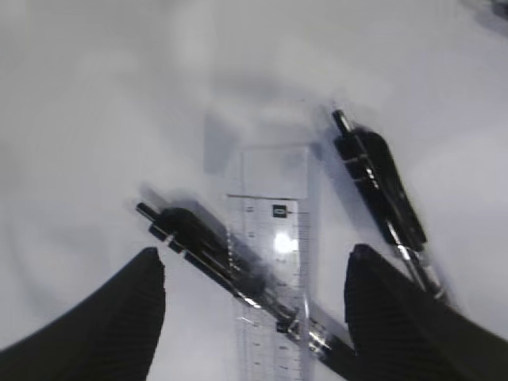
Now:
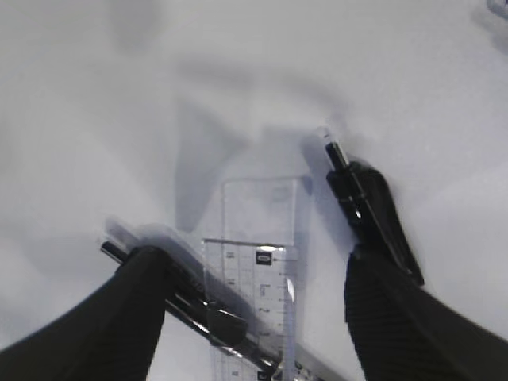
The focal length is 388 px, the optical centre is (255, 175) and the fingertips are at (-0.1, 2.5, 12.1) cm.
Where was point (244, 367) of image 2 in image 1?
[263, 318]
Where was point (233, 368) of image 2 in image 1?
[254, 319]
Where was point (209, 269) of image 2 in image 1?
[231, 223]
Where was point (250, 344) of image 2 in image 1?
[269, 297]
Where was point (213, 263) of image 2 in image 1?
[235, 217]
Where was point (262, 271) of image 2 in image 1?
[278, 223]
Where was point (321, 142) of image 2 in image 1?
[328, 110]
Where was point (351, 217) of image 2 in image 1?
[356, 176]
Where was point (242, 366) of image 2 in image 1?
[262, 317]
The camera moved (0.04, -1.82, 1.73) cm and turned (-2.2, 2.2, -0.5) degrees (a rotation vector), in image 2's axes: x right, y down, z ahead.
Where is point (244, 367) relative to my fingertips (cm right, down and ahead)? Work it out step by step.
In image 1: (263, 318)
Lens distortion: small
Without the rotation = (263, 318) rotated by (2.2, -2.2, 0.5) degrees = (247, 301)
Parallax in y = 301 - 367 = -66 px
Pixels from centre = 301 - 175 = 126 px
Depth = (focal length * move down - pixels from centre * move ahead) / parallax = (388 * (-1.82) - 126 * 1.73) / (-66) = (-706.16 - 217.98) / (-66) = -924.14 / (-66) = 14.0 cm
Right of the camera = (x - centre x) * depth / focal length = (244 - 255) * 14.0 / 388 = -0.4 cm
Down from the camera = (y - centre y) * depth / focal length = (367 - 175) * 14.0 / 388 = 6.9 cm
Offset = (right, down, depth) - fingertips = (-0.4, 6.9, 14.0) - (-0.1, 2.5, 12.1) = (-0.3, 4.4, 1.9) cm
Between the fingers? no
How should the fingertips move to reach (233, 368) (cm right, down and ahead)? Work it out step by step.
In image 1: (254, 319)
Lens distortion: small
Without the rotation = (254, 319) rotated by (2.2, -2.2, 0.5) degrees = (238, 302)
Parallax in y = 302 - 368 = -66 px
Pixels from centre = 302 - 175 = 127 px
Depth = (focal length * move down - pixels from centre * move ahead) / parallax = (388 * (-1.82) - 127 * 1.73) / (-66) = (-706.16 - 219.71) / (-66) = -925.87 / (-66) = 14.0 cm
Right of the camera = (x - centre x) * depth / focal length = (233 - 255) * 14.0 / 388 = -0.8 cm
Down from the camera = (y - centre y) * depth / focal length = (368 - 175) * 14.0 / 388 = 7.0 cm
Offset = (right, down, depth) - fingertips = (-0.8, 7.0, 14.0) - (-0.1, 2.5, 12.1) = (-0.7, 4.5, 1.9) cm
Between the fingers? no
